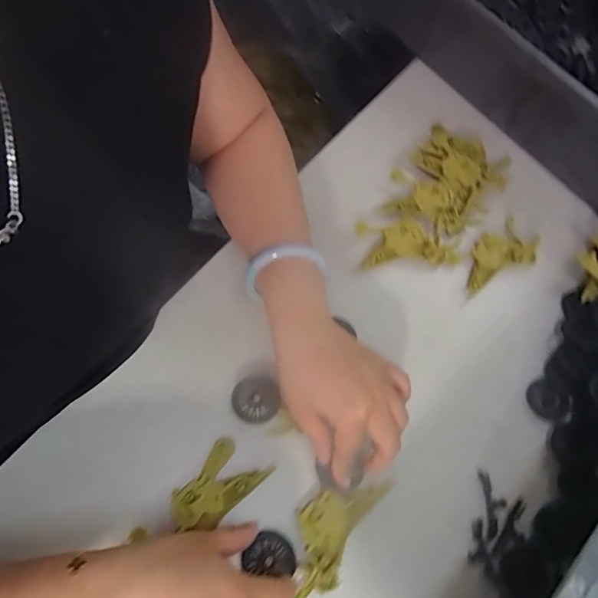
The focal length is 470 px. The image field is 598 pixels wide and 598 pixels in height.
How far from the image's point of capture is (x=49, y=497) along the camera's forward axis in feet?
1.079

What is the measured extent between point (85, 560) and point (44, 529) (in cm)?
7.3

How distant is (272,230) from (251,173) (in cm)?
4.6

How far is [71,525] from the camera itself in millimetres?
324

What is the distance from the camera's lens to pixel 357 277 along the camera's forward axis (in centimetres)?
44.7

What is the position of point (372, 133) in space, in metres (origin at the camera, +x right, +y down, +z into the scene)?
(0.080, -0.181, 0.518)

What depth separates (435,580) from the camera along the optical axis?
0.358 meters

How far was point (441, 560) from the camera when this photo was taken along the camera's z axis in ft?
1.190

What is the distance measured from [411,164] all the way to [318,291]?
22.0 cm

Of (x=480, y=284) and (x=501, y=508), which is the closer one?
(x=501, y=508)

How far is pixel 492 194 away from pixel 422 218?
8.8cm

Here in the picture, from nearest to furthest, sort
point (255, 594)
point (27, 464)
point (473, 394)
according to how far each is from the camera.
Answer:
point (255, 594) → point (27, 464) → point (473, 394)

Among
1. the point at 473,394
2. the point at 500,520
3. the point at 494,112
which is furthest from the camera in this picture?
the point at 494,112

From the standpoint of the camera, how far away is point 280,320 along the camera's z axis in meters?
0.341

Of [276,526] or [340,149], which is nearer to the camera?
[276,526]

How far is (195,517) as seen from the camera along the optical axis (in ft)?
1.113

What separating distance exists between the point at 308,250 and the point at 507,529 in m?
0.267

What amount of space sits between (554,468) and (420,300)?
0.178 m

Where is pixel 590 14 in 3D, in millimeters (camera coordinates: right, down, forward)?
(362, -353, 586)

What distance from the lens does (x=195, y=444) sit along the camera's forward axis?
1.187ft

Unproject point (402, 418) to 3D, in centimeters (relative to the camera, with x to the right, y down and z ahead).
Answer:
(7.5, 8.8, 34.5)

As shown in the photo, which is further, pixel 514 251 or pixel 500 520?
pixel 514 251

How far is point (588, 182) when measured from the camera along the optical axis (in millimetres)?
482
